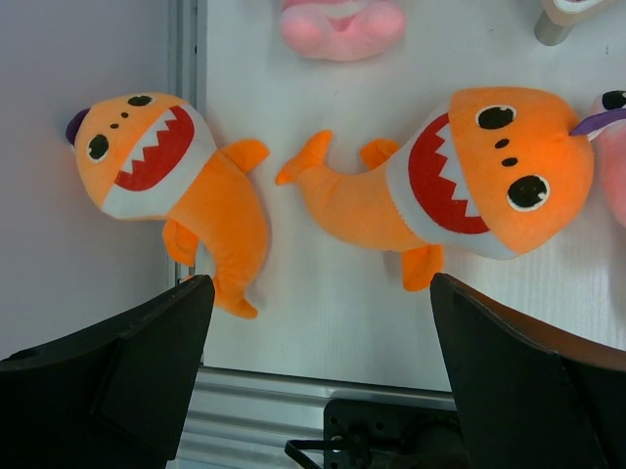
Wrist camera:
1. Looking from the camera, where would a wedge on the pink toy at column 334, row 29 stop it from drifting sideways into the orange shark at column 151, row 163, left or right?
Left.
2. Turning the picture a quarter turn counterclockwise, is the orange shark at column 151, row 163 then below or above the pink toy at column 334, row 29?
Below.
